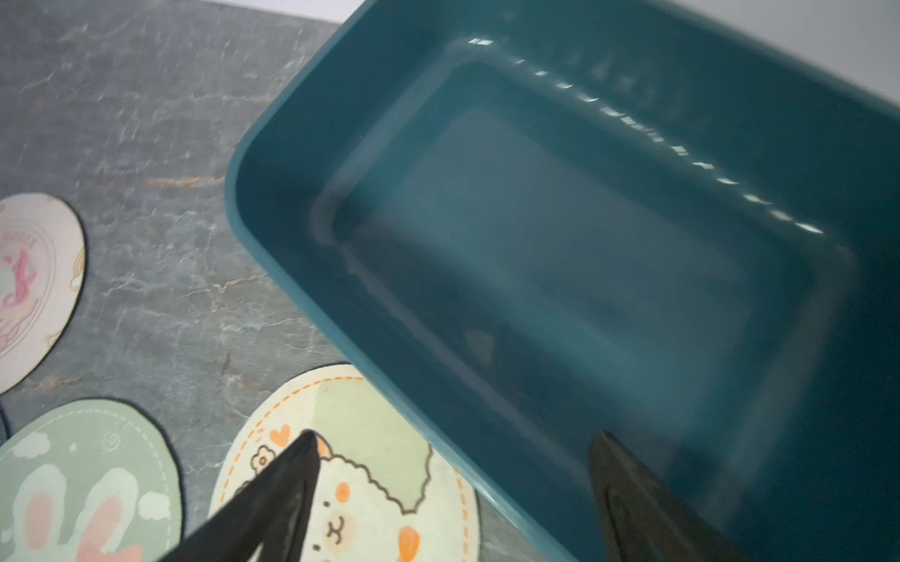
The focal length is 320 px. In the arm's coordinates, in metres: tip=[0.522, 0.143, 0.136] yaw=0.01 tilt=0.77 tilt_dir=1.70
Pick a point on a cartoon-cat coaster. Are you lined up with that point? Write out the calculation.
Cartoon-cat coaster: pixel (395, 508)
Where the gripper would land if lowered vertically: (461, 435)
Gap right in the picture ≈ -0.048 m
Gap up in the picture ≈ -0.051 m
Picture right, in the arm's axes = (cos(yaw), sin(yaw)) = (cos(0.01), sin(0.01)) = (1.000, 0.010)
Picture up, in the arm's axes = (-sin(yaw), cos(yaw)) = (-0.010, 1.000)
Move = gap right × picture right + gap up × picture up = -0.048 × (1.000, 0.010) + (-0.051) × (-0.010, 1.000) = (-0.047, -0.051) m
Target = tip + move = (0.522, 0.143) + (-0.047, -0.051) = (0.475, 0.092) m
Distance to move = √((-0.047)² + (-0.051)²) = 0.069 m
Lined up (within 0.02 m)? 0.069 ≥ 0.02, so no
